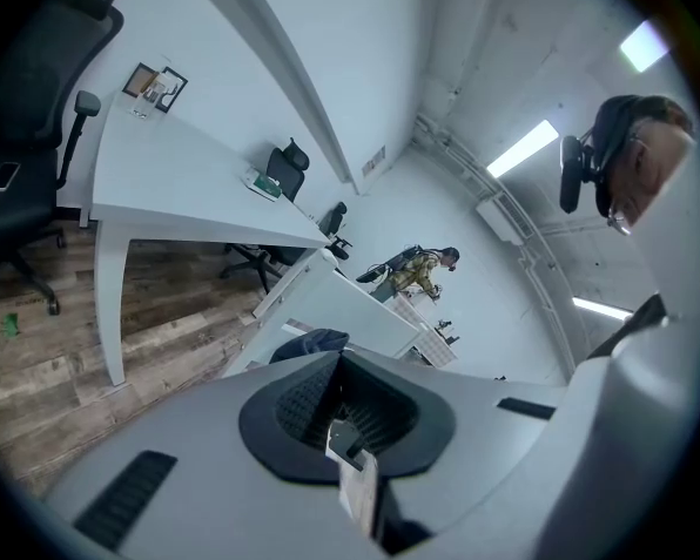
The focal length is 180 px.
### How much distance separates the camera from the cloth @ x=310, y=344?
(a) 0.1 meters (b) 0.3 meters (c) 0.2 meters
(c) 0.2 meters

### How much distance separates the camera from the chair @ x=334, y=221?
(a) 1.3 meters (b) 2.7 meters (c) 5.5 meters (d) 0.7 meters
(b) 2.7 meters

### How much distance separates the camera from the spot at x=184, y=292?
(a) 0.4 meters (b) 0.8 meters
(b) 0.8 meters

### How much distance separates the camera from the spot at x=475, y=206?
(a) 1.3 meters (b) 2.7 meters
(b) 2.7 meters

